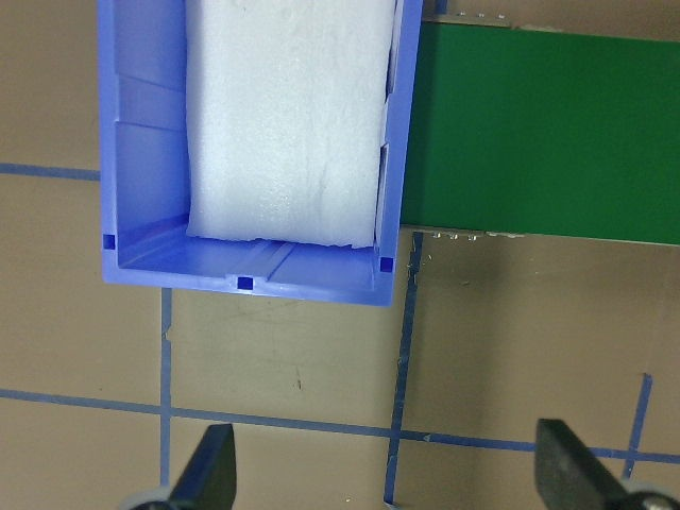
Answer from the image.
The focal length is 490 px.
The point at column 216, row 53 sits 16.1 in from the camera.
The point at column 658, row 383 appears at a camera distance of 19.0 in.
The estimated depth of the point at column 255, row 428 from the camera is 20.2 in.
